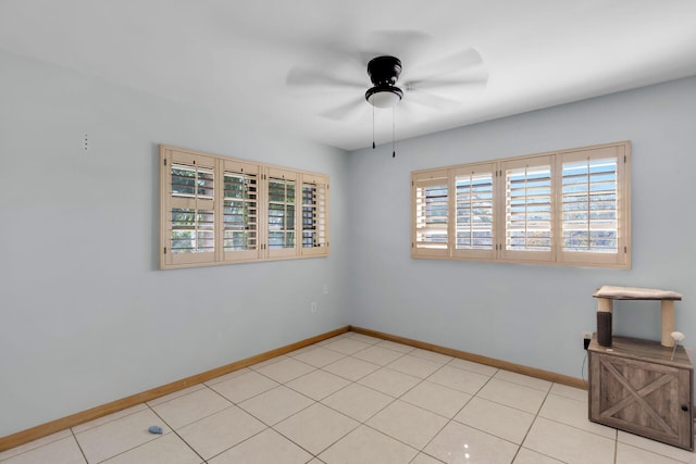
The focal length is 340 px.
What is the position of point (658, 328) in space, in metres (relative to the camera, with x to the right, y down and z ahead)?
(2.34, 0.73, 2.53)

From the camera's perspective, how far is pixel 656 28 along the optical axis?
1846 millimetres

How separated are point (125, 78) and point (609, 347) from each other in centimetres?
399

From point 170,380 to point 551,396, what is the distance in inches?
125

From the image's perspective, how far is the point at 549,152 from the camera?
118 inches

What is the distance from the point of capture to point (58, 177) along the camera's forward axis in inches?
90.9

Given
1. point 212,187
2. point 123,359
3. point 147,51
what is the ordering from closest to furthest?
point 147,51 → point 123,359 → point 212,187

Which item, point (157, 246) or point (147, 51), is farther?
point (157, 246)

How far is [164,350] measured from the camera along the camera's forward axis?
111 inches

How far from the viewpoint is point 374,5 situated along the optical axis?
1.68m

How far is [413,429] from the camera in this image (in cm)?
230

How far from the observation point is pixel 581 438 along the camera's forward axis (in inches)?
85.8

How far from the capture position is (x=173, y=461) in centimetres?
199

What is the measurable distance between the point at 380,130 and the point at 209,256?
2.18 meters

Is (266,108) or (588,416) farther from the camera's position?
(266,108)

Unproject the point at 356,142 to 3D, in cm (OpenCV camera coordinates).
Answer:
(10, -111, 418)

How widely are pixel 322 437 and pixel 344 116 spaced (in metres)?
2.66

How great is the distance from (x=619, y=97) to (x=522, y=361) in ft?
7.90

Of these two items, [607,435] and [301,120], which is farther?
[301,120]

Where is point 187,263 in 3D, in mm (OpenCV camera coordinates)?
(-1396, 275, 2924)

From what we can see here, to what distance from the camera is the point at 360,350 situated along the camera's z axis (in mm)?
3871

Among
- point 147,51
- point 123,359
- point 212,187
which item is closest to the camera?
point 147,51

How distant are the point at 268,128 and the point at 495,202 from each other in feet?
8.07
